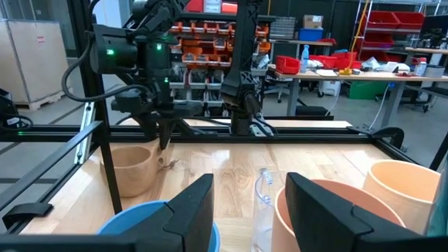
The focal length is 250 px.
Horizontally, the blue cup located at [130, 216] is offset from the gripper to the left.
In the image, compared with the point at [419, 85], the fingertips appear lower.
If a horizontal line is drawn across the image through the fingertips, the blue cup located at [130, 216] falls below it.
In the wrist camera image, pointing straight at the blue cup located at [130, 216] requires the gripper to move down.
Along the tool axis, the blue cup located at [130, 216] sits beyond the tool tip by 5.5 cm.
